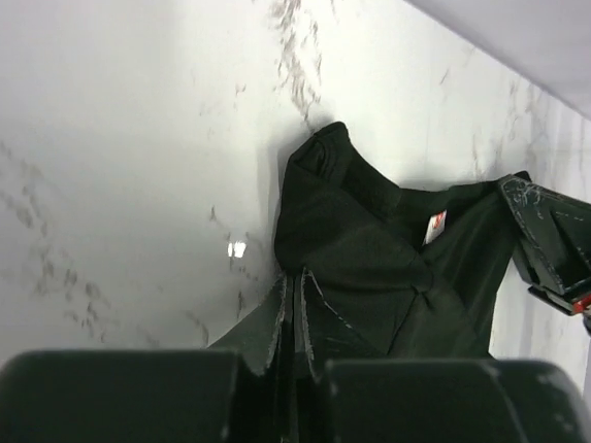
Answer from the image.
The spot at [15, 259] has a depth from the camera of 93 mm.
The distance from the camera to the spot at [509, 93] is 281 mm.
When the spot at [77, 217] and the spot at [210, 196] are compared by distance to the camera, the closer is the spot at [77, 217].
Between the spot at [173, 227] and the spot at [514, 15], the one lying at greater depth is the spot at [514, 15].
From where the picture was taken, the spot at [551, 247] is about 256 mm away.
The spot at [15, 259] and the spot at [509, 93] sit about 302 mm from each other.
